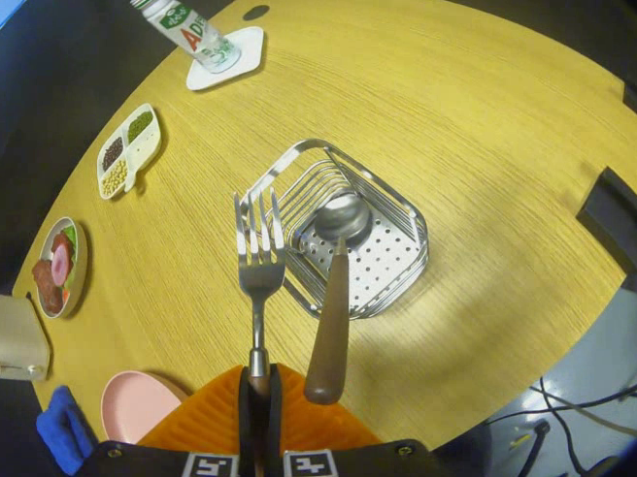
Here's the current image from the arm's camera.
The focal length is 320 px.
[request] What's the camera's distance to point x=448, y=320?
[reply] 21 centimeters
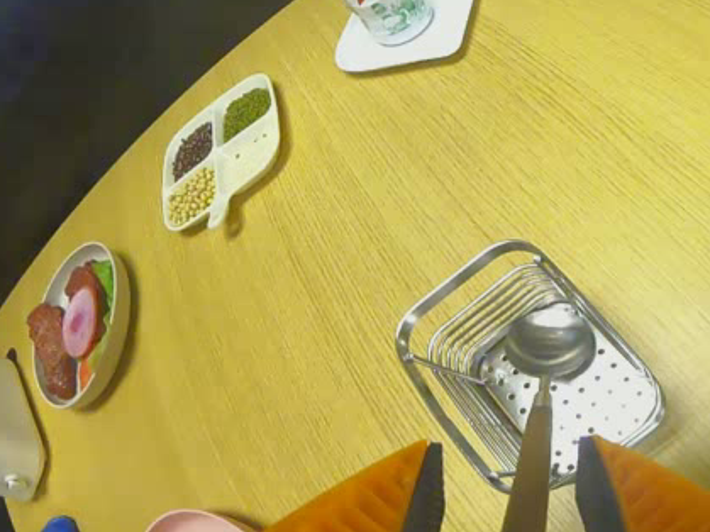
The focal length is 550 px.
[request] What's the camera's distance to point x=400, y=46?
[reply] 46 centimeters
